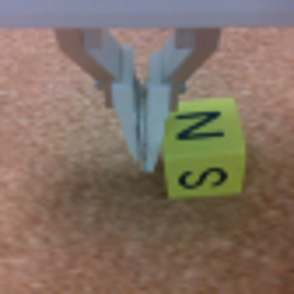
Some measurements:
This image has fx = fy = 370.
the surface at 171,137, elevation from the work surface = 0.033 metres
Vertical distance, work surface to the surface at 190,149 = 0.032 metres
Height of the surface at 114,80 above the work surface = 0.067 metres
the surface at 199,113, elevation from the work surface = 0.034 metres
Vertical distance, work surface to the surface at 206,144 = 0.032 metres
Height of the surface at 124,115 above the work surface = 0.049 metres
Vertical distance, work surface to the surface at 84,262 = 0.000 metres
